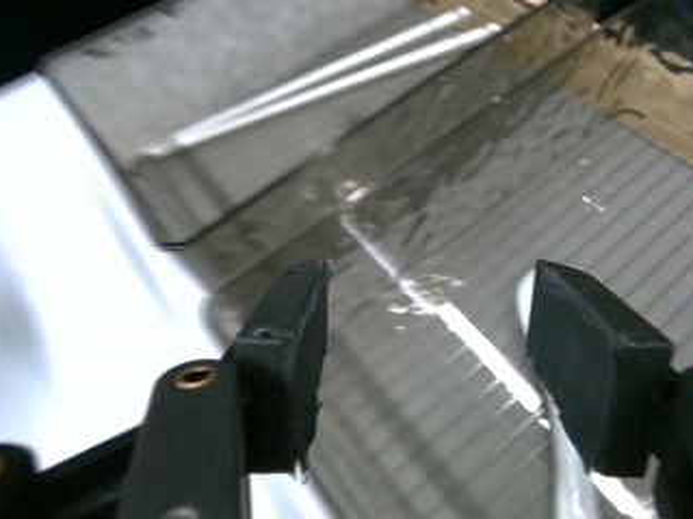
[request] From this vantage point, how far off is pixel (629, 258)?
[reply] 21.9 centimeters.
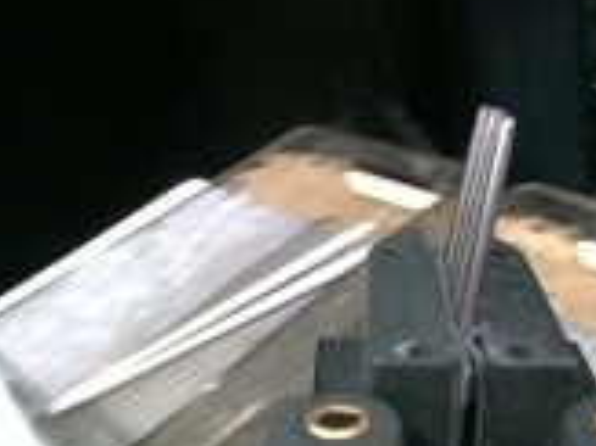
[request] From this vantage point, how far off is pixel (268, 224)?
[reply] 57.3 centimeters.
